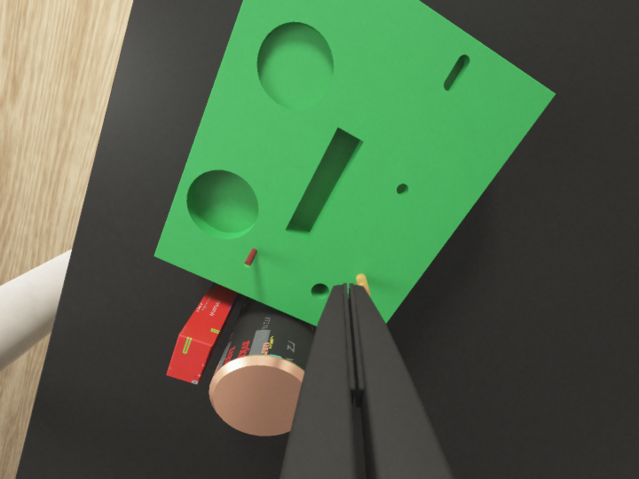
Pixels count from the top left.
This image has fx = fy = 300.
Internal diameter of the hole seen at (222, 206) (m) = 0.047
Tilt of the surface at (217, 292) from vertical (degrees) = 0
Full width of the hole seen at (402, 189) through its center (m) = 0.008
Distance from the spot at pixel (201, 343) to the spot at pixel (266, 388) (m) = 0.052
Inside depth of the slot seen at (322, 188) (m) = 0.018
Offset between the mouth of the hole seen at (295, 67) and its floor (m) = 0.004
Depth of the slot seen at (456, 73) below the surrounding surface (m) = 0.007
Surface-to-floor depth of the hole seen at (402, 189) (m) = 0.006
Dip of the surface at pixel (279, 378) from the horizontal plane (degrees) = 0
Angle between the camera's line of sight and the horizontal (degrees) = 68
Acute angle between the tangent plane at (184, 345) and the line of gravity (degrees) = 90
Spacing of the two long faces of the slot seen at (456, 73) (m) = 0.007
